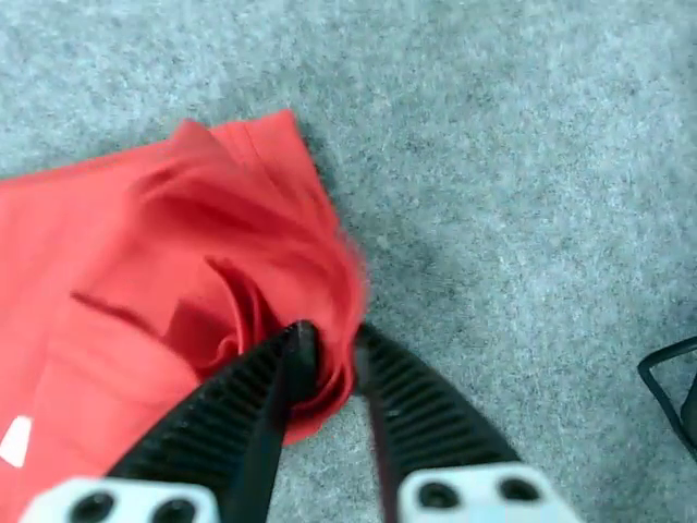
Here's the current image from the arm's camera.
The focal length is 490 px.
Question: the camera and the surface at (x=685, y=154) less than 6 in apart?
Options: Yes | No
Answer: No

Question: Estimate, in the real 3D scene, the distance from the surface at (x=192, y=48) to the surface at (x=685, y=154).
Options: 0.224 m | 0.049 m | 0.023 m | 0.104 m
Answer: 0.224 m

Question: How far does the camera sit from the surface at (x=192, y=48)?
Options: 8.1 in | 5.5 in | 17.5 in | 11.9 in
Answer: 8.1 in

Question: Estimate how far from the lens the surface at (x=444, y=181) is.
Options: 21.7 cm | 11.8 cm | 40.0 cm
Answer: 21.7 cm

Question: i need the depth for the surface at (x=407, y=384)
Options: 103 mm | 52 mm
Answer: 103 mm

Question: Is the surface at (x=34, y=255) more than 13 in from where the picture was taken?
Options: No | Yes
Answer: No

